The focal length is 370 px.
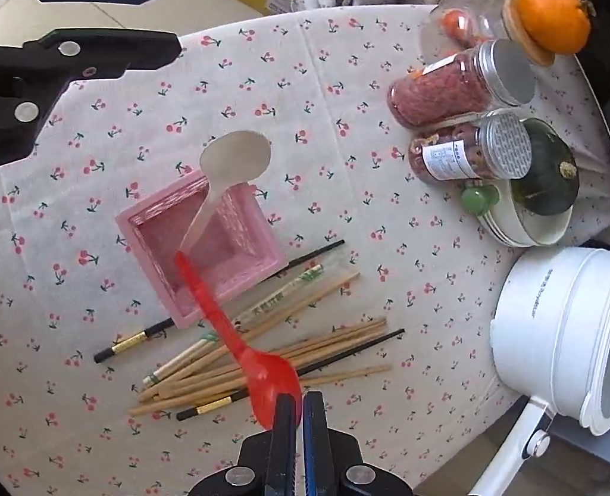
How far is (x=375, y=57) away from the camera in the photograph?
1.148 feet

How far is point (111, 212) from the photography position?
10.56 inches

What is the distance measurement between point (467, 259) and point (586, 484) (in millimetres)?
648

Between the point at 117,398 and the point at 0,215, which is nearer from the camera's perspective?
the point at 0,215

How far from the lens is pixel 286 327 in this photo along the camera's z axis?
333 mm

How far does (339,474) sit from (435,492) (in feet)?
3.574

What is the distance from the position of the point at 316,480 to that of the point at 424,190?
355mm

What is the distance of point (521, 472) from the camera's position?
0.961 m

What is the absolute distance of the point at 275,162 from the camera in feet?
1.048

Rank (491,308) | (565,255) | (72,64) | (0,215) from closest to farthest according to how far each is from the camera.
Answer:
(72,64), (0,215), (565,255), (491,308)

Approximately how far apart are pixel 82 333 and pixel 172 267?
0.101m

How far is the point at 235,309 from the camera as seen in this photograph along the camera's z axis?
312mm

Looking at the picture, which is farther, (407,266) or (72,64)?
(407,266)

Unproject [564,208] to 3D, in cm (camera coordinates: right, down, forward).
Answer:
(29.6, -5.8, 34.5)

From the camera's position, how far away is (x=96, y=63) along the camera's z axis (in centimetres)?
9.5

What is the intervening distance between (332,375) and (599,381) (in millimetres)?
292

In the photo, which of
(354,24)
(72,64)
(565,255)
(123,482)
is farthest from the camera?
(565,255)

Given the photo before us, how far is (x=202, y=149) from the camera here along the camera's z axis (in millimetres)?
295

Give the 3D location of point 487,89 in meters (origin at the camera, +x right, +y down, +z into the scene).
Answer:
(0.143, -0.133, 0.249)

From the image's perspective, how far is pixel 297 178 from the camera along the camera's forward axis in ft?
1.076

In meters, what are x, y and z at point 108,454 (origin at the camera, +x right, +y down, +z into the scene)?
(-0.184, 0.182, 0.264)

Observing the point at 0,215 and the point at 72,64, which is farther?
the point at 0,215

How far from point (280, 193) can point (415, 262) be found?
6.45 inches
